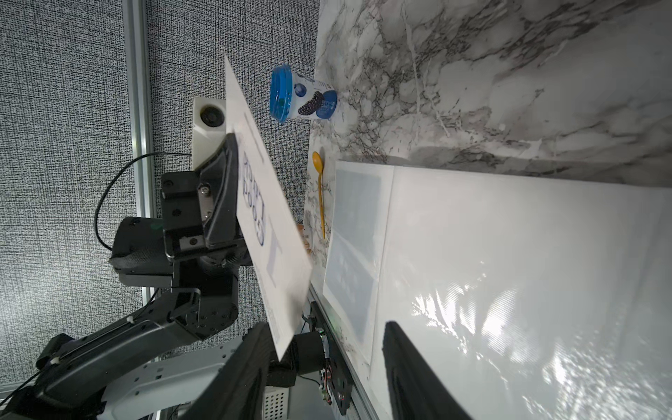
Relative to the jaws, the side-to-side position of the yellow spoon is 23 mm left.
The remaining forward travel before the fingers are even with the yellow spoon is 438 mm.
